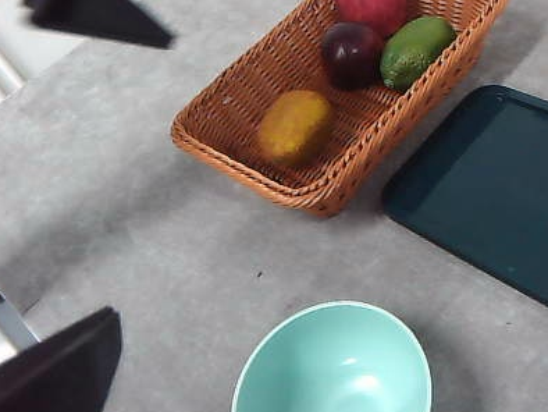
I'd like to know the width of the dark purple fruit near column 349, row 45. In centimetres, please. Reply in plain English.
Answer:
The real width of the dark purple fruit near column 349, row 45 is roughly 5.2 centimeters.
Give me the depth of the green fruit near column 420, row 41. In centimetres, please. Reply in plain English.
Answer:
The depth of the green fruit near column 420, row 41 is 54.5 centimeters.
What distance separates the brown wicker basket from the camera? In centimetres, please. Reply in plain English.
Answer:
The camera depth at the brown wicker basket is 58.7 centimeters.
